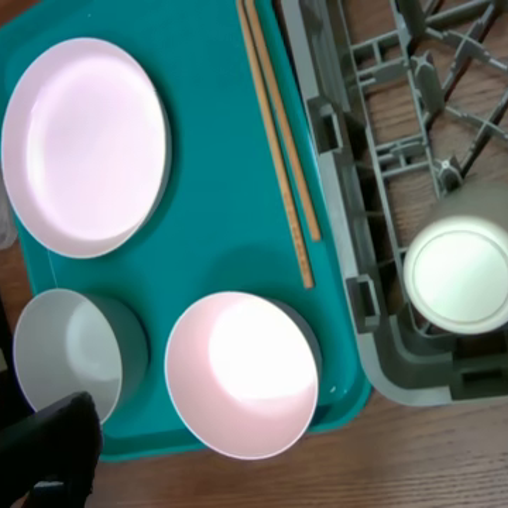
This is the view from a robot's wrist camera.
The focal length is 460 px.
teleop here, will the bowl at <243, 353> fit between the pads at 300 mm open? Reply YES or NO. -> YES
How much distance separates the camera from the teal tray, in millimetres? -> approximately 376 mm
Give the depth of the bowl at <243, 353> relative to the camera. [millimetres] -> approximately 364 mm
